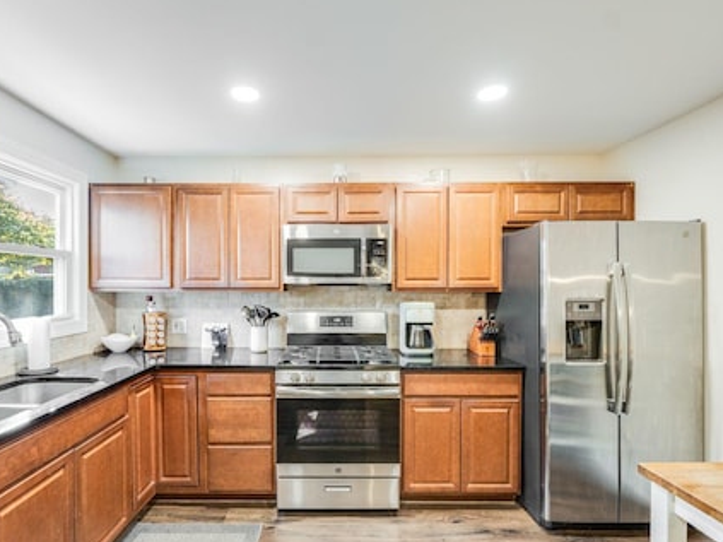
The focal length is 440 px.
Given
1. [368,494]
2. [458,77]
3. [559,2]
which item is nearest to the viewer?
[559,2]

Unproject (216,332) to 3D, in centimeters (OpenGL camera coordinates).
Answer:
(-116, -49, -336)

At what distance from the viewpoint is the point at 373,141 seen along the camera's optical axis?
3.22 m

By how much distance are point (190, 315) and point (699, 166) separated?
3593 millimetres

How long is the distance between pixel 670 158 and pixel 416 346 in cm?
203

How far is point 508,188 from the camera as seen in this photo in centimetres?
334

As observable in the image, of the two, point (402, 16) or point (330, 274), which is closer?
point (402, 16)

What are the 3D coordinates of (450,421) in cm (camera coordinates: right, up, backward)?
(57, -99, -288)

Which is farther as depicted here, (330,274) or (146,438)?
(330,274)

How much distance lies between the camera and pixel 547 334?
2.66m

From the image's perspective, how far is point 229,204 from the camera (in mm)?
3214

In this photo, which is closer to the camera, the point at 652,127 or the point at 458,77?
the point at 458,77

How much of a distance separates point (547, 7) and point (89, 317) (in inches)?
129

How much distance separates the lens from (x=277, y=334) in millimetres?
3517

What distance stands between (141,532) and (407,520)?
5.28 ft

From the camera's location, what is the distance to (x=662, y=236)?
8.76 feet

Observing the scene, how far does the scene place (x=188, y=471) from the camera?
9.02 feet

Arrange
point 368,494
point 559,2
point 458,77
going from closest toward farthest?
1. point 559,2
2. point 458,77
3. point 368,494

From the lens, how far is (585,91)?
8.16 ft

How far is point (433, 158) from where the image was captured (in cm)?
367

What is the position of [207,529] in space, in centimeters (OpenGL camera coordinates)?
(-93, -155, -250)

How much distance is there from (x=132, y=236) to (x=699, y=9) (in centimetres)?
336

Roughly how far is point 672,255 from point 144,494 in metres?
3.46
